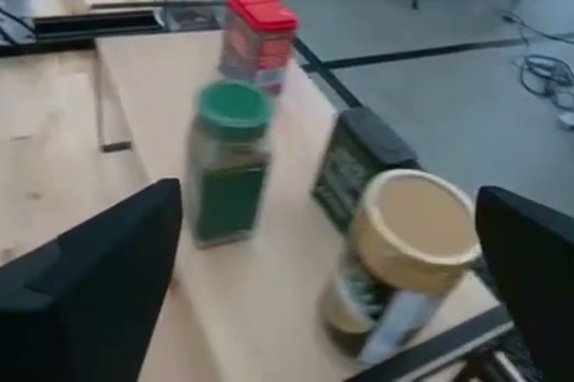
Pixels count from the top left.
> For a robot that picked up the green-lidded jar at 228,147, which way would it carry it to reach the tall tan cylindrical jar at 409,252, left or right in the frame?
Right
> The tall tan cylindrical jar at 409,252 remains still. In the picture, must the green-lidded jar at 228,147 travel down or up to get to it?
Down
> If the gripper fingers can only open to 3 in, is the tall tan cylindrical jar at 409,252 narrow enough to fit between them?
Yes
